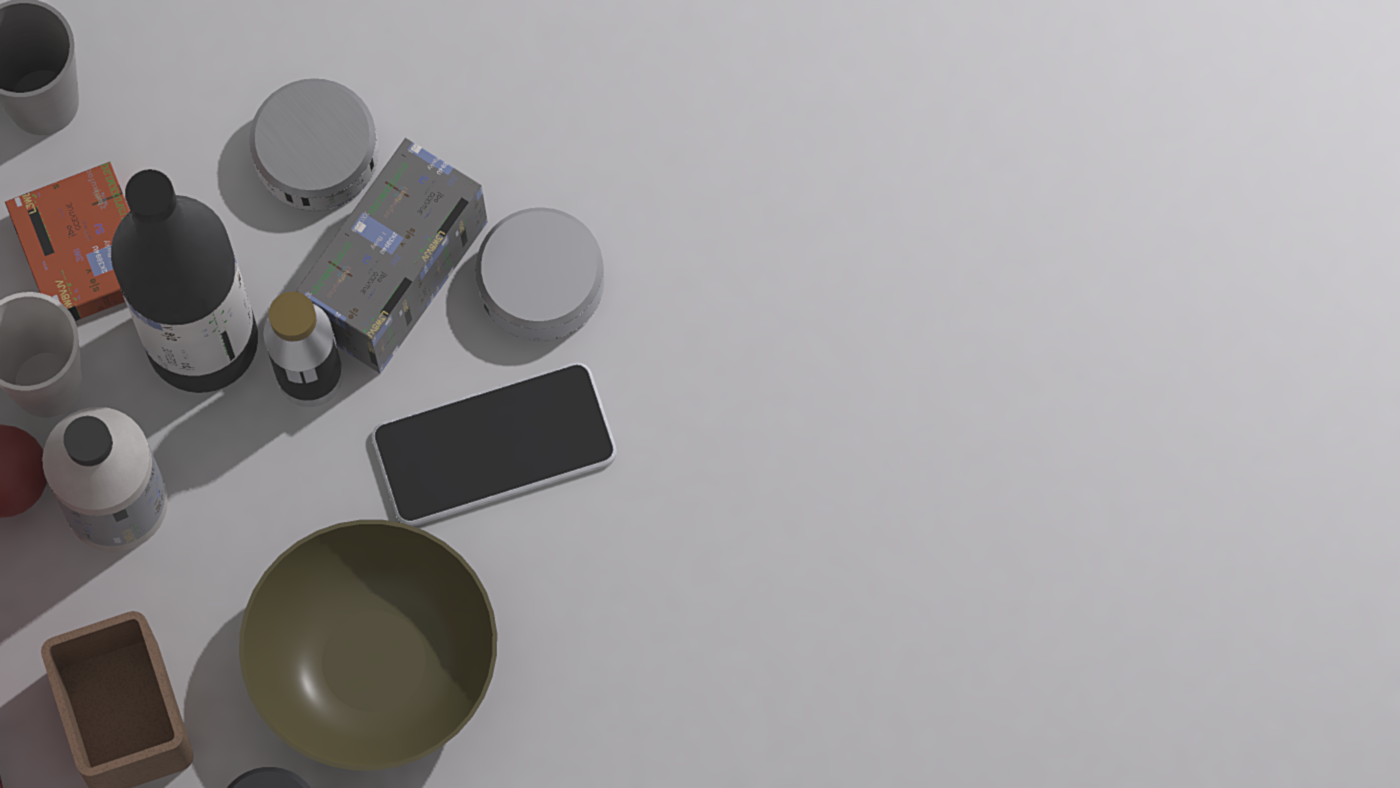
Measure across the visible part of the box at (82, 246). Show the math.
True size ≈ 9.3 cm
Opposite edges: (57, 181), (106, 308)
Size in pixels = √((106 - 57)² + (308 - 181)²) = 136 px
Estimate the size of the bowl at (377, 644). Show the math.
True size ≈ 16.7 cm
Opposite edges: (239, 644), (496, 644)
Size in pixels = 496 - 239 = 257 px
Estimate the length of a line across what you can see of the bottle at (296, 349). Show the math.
True size ≈ 4.3 cm
Opposite edges: (270, 358), (334, 339)
Size in pixels = √((334 - 270)² + (358 - 339)²) = 67 px
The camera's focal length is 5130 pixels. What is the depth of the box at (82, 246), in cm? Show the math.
Distance = focal length × true size / size in pixels = 5130 × 9.3 / 136 = 350.8 cm
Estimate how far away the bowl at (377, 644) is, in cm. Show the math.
Distance = focal length × true size / size in pixels = 5130 × 16.7 / 257 = 333.4 cm
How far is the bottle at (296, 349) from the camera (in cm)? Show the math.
Distance = focal length × true size / size in pixels = 5130 × 4.3 / 67 = 329.2 cm
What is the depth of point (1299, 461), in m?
3.40
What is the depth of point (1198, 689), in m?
3.36
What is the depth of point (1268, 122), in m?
3.47
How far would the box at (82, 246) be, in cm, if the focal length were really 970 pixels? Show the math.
Distance = focal length × true size / size in pixels = 970 × 9.3 / 136 = 66.3 cm
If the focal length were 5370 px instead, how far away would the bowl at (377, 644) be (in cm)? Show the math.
Distance = focal length × true size / size in pixels = 5370 × 16.7 / 257 = 348.9 cm
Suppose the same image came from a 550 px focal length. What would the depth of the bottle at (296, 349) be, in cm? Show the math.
Distance = focal length × true size / size in pixels = 550 × 4.3 / 67 = 35.3 cm
